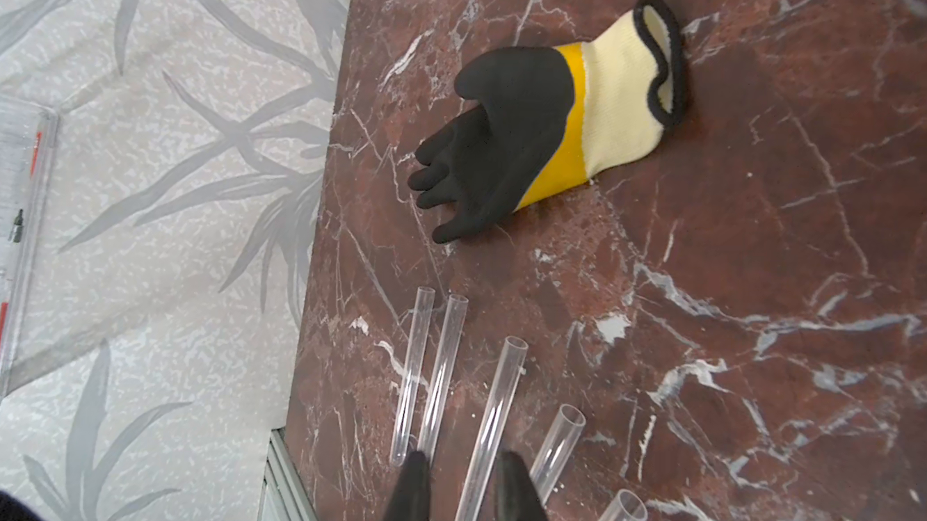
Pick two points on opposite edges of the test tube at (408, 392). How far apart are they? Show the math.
Actual size: about 15.1 cm
Edge pixels: (396, 465), (426, 287)
Size in the image = sqrt((426 - 396)^2 + (465 - 287)^2) = 181 px
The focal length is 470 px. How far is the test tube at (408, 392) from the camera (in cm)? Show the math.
Distance from the camera = focal length * actual size / size in the image = 470 * 15.1 / 181 = 39.2 cm
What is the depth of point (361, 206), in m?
0.57
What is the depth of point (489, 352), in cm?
33.9
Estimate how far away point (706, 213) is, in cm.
22.2
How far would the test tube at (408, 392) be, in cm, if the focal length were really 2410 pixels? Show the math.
Distance from the camera = focal length * actual size / size in the image = 2410 * 15.1 / 181 = 201.1 cm
